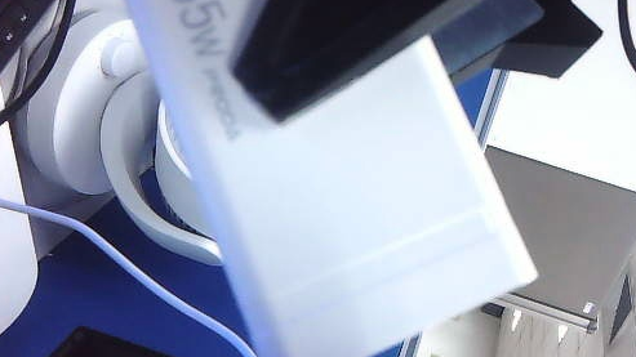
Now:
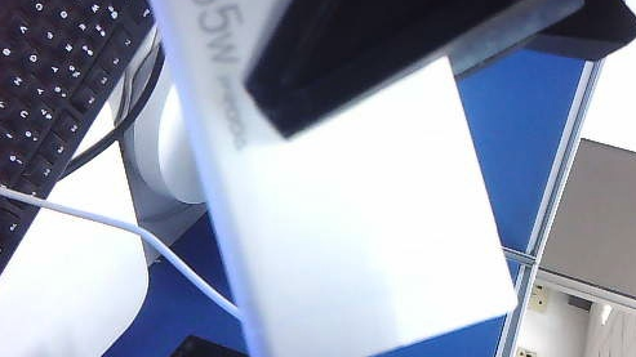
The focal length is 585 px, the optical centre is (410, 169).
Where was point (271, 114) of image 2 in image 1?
moved
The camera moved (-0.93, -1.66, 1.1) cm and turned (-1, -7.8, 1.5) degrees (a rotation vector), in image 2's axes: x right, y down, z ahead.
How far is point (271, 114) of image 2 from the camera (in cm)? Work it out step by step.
In image 1: it moved, so can't triangulate
Depth by eye ≈ 9.2 cm
